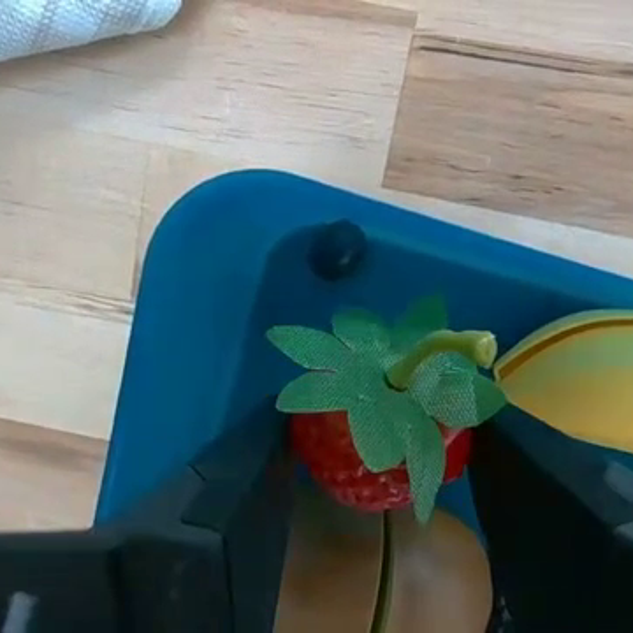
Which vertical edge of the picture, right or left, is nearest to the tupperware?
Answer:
left
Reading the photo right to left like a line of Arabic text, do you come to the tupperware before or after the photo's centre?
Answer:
after
